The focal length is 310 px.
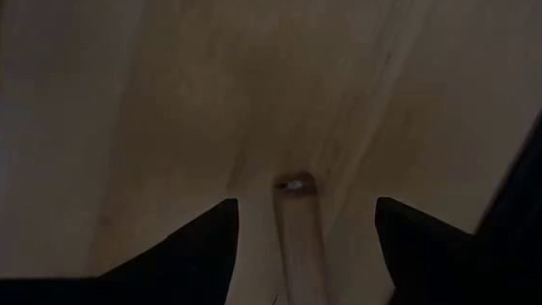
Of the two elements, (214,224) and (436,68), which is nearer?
(214,224)

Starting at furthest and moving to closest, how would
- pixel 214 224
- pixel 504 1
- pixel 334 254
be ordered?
pixel 334 254 → pixel 504 1 → pixel 214 224

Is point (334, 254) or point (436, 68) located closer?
point (436, 68)

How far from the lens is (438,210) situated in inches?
4.93

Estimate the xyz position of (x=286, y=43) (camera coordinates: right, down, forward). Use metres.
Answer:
(0.006, -0.039, 0.110)

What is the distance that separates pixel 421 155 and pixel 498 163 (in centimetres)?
3.2

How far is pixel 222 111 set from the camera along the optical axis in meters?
0.117

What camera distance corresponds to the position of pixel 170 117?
0.388 feet

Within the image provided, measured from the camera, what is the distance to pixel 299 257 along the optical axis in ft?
0.422

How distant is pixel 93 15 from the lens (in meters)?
0.109

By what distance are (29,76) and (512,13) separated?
0.175 metres

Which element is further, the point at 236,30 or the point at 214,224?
the point at 236,30

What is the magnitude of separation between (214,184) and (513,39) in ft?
0.404

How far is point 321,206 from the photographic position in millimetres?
126

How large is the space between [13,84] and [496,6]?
17.6 centimetres

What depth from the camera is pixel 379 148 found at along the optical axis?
119 millimetres

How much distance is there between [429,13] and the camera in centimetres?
10.6

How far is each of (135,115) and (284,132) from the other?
0.187 ft

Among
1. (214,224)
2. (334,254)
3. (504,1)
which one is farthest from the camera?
(334,254)

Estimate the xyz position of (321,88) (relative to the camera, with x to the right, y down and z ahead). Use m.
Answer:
(0.019, -0.024, 0.114)

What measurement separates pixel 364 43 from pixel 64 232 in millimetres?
143

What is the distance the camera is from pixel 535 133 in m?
0.116

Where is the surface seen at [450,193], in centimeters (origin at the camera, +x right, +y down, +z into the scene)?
(7.4, 1.7, 12.3)
